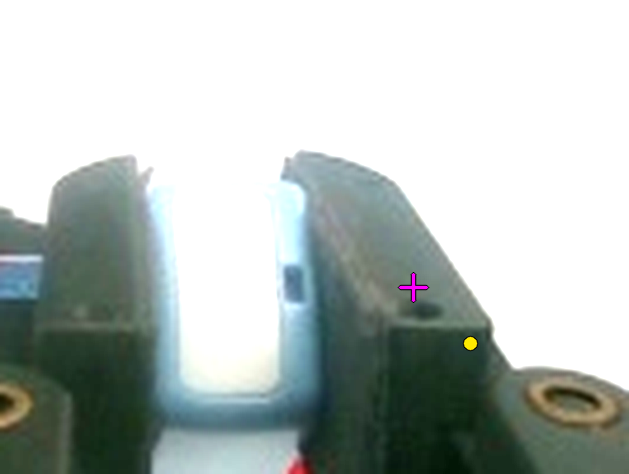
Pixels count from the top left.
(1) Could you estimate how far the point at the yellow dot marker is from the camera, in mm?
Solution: roughly 76 mm
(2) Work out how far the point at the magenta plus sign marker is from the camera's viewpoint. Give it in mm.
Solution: roughly 80 mm
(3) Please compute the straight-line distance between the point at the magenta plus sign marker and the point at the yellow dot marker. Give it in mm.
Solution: roughly 6 mm
